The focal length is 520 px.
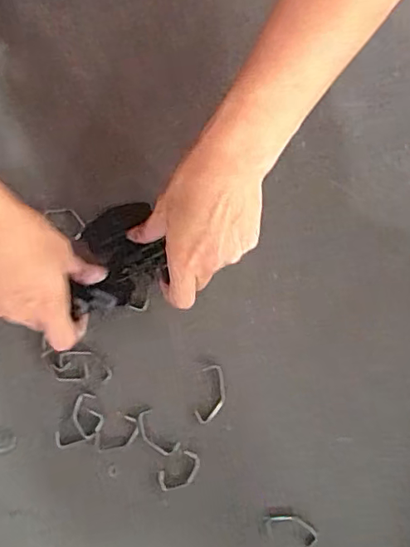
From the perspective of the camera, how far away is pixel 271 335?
410mm

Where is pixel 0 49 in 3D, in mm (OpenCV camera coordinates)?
(-183, -200, 456)

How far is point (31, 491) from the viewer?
38.2 cm

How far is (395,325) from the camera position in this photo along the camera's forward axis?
413mm

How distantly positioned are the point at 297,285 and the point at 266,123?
0.152m

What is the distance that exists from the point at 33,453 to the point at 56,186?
8.26 inches

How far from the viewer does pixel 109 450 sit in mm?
388

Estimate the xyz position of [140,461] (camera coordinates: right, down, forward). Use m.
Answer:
(-0.048, 0.140, 0.388)

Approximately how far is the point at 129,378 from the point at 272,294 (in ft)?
0.430

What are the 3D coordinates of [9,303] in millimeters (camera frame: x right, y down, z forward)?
(-129, 20, 342)

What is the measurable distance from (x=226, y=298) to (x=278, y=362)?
6.4cm

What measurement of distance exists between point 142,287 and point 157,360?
2.31 inches

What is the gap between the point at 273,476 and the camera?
38.4 cm

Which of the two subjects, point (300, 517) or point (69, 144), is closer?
point (300, 517)

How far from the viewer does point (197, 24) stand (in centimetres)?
46.7

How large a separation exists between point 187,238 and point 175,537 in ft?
0.711

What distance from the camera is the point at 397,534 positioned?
0.371 metres

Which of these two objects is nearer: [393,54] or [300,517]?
[300,517]

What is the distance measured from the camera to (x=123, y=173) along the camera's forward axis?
42.9 cm

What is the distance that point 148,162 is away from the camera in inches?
17.20

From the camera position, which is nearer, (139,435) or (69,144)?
(139,435)
